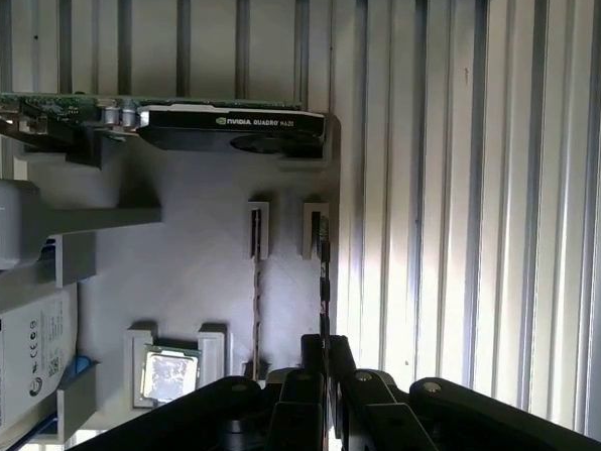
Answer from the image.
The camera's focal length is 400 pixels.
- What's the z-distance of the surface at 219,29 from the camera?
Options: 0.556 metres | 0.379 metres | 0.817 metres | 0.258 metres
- 0.258 metres
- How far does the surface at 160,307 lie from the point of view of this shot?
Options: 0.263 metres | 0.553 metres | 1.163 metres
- 0.263 metres
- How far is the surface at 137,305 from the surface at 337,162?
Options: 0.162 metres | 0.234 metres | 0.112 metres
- 0.162 metres
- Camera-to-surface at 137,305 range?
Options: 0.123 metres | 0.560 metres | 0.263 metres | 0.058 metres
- 0.263 metres
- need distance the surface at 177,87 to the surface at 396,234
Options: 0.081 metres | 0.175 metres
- 0.175 metres
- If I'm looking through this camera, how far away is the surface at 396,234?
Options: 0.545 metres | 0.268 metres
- 0.268 metres
